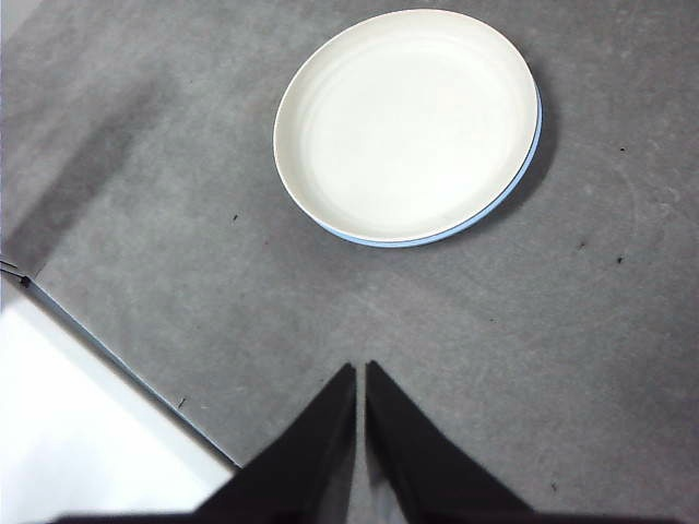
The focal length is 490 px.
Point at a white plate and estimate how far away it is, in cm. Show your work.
Location: (406, 123)
Edges: (284, 185), (530, 71)
Size in the image = sqrt((530 - 284)^2 + (185 - 71)^2) = 271 px
Real size ≈ 20.2 cm
Distance = focal length * real size / size in the image = 490 * 20.2 / 271 = 36.5 cm
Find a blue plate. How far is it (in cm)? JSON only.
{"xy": [529, 156], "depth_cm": 33.9}
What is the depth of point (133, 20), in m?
0.582
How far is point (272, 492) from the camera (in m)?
0.070
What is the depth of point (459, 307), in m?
0.343
